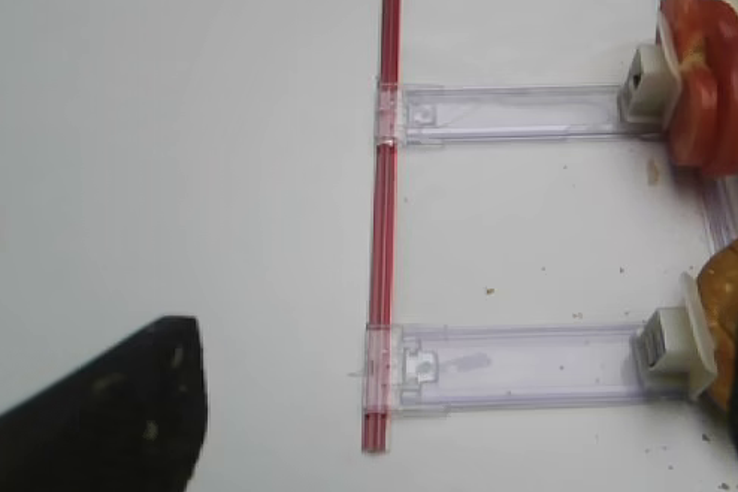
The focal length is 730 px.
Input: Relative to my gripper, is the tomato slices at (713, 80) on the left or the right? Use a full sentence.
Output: Horizontally, the tomato slices at (713, 80) is offset from the gripper to the right.
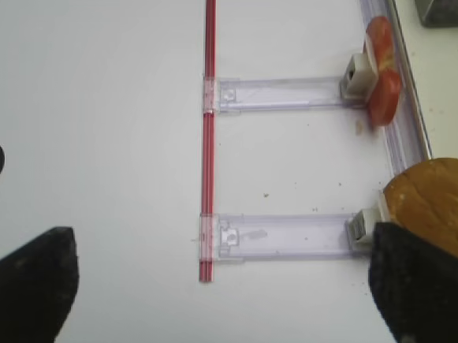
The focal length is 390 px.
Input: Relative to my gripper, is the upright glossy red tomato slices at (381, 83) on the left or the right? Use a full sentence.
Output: Horizontally, the upright glossy red tomato slices at (381, 83) is offset from the gripper to the right.
